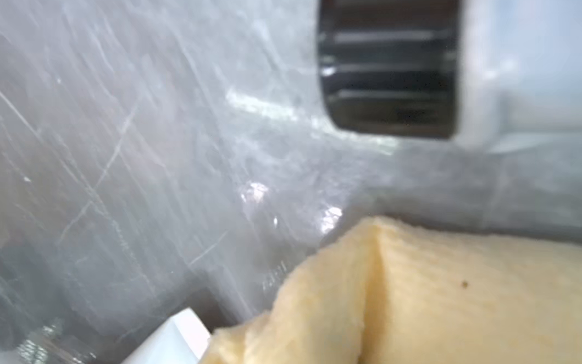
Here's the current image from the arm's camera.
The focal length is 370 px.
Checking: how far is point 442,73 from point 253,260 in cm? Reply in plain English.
Estimated: 8.0 centimetres.
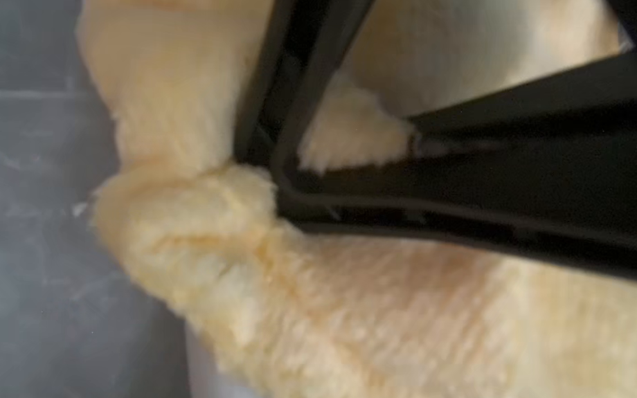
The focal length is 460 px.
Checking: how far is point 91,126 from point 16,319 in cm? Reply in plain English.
Estimated: 3.5 centimetres.
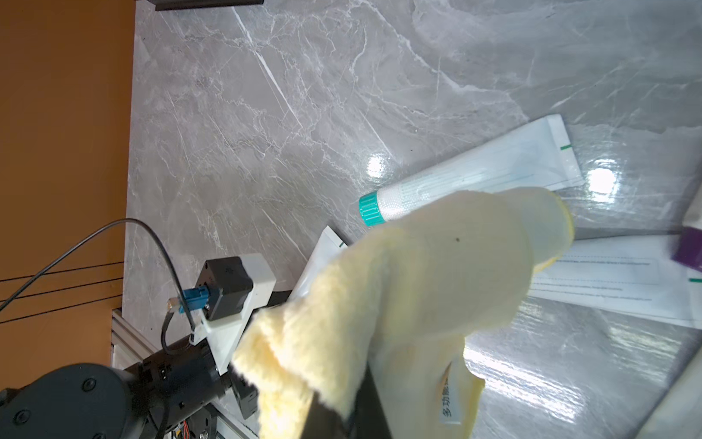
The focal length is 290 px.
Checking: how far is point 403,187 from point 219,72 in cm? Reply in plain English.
Estimated: 34.5 centimetres.
